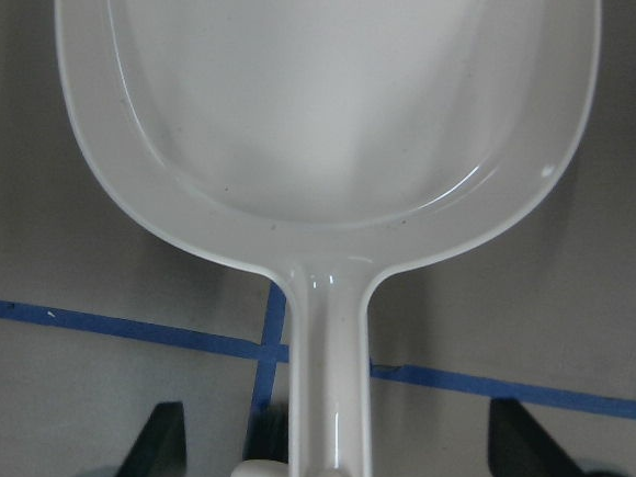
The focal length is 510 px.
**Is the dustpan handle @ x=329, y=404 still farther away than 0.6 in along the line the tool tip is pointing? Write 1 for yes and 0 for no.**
1

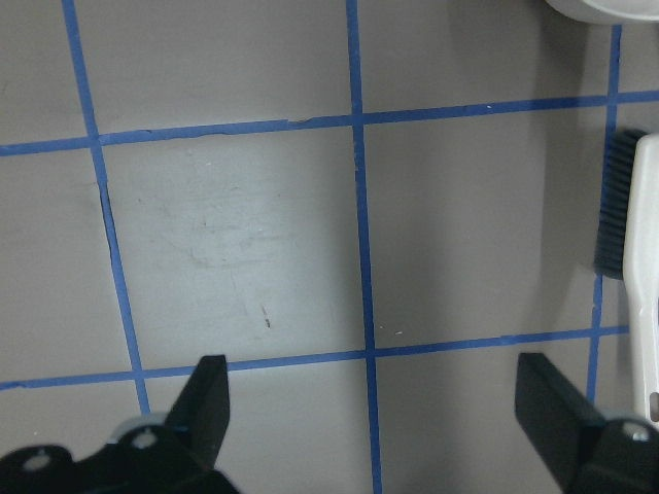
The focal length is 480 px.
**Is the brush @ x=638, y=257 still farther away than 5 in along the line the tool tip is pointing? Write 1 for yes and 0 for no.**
1

